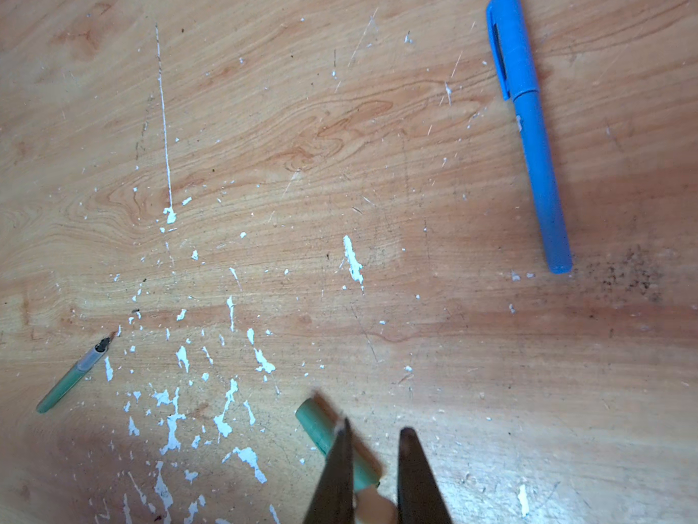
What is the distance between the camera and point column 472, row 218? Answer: Approximately 6.8 inches.
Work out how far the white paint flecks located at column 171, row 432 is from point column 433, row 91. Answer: Approximately 11.4 inches.
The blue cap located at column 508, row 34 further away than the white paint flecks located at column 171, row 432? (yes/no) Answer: No
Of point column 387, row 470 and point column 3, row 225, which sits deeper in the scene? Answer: Point column 3, row 225 is further away.
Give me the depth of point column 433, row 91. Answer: 7.4 inches from the camera.
